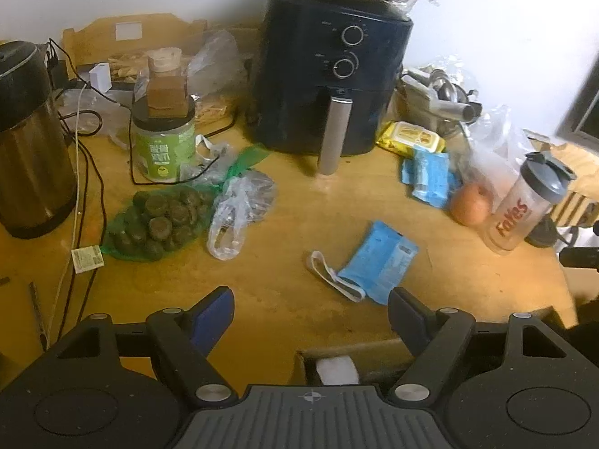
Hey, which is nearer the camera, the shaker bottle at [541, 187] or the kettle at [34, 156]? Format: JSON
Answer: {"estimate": "kettle"}
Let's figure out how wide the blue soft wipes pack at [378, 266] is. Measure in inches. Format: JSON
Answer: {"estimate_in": 2.9}
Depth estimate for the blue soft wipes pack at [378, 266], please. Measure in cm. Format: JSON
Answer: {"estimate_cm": 45.3}
